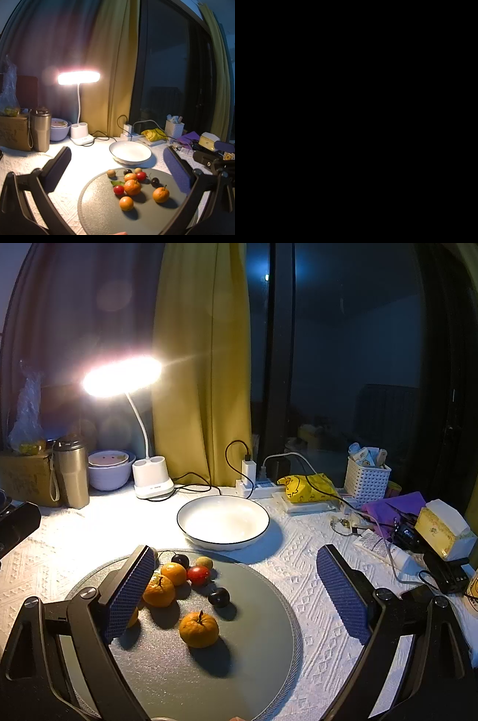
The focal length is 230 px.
The white-clothed table at (65, 537) or pixel (73, 471): which one is nearer the camera?
the white-clothed table at (65, 537)
Give the depth of the empty white bowl at (224, 522) relative to the camera. I need it in centimetres.
45.7 centimeters
Quick one: depth of the lit desk lamp at (122, 376) in centimetres?
36.5 centimeters
What's the camera's distance to pixel (309, 387) in centimetres?
59.7 centimeters
Quick one: depth of pixel (244, 395) in centimetres?
50.1 centimeters
Looking at this photo, what's the depth of pixel (166, 467) in centimetres?
59.0 centimeters
Range to pixel (290, 432) in centimetres?
63.8 centimeters
For my depth test, please say which of pixel (325, 426) and pixel (125, 374) is the farther object.
pixel (325, 426)
